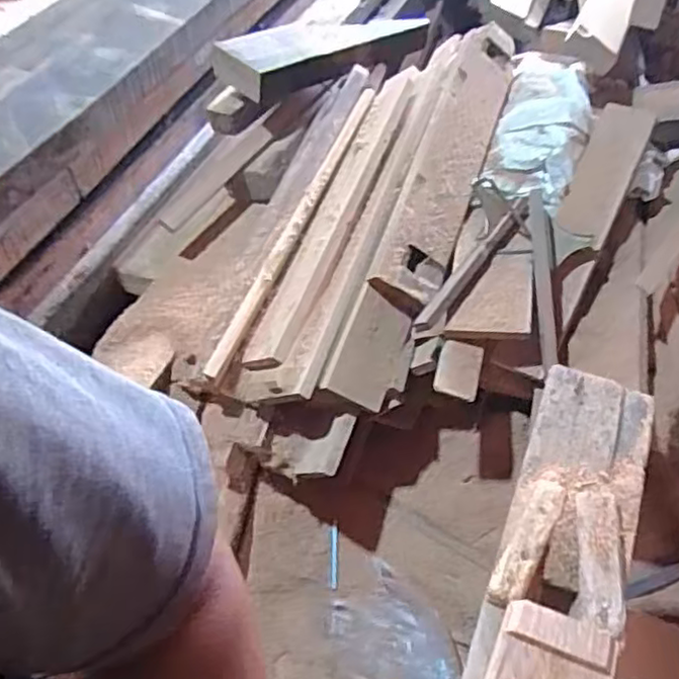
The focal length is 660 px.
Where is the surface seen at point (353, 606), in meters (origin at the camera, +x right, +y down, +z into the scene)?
(0.042, 0.490, 1.249)

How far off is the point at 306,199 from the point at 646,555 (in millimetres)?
953

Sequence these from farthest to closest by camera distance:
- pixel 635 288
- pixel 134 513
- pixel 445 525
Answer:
pixel 445 525, pixel 635 288, pixel 134 513

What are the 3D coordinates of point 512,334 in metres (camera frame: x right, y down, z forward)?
(0.298, -0.010, 1.071)

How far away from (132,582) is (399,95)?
4.105ft

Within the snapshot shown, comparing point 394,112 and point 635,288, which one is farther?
point 394,112

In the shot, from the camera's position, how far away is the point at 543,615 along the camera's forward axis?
1.860 ft

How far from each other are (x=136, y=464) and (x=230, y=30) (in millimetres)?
1450

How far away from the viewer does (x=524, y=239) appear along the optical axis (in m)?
1.17

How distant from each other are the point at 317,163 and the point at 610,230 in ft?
2.00

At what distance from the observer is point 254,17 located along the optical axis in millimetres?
1541

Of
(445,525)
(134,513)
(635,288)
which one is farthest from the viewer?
(445,525)

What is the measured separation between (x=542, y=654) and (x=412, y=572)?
0.69 m

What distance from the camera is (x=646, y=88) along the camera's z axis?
3.938 feet

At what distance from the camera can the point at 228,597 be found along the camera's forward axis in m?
0.35

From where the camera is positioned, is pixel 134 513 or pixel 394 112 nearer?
pixel 134 513

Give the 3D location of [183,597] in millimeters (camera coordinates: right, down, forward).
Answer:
(-63, 112, 310)

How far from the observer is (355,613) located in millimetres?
1246

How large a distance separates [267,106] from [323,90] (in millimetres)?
127

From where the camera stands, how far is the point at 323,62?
55.26 inches

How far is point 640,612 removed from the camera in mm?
1127

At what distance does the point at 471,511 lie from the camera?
1.22 metres
